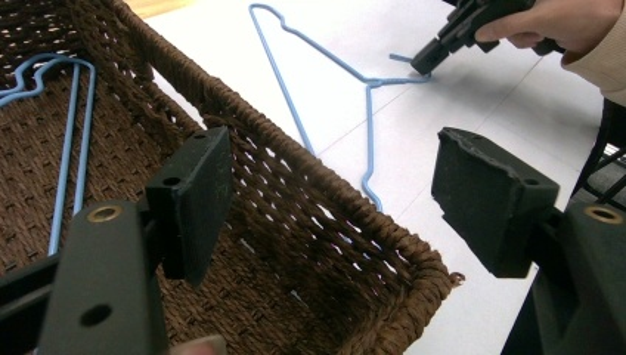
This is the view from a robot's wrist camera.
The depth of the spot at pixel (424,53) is 14.9 inches.
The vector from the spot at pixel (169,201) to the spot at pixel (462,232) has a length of 3.4 inches.
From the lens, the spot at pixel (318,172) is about 5.4 inches away.
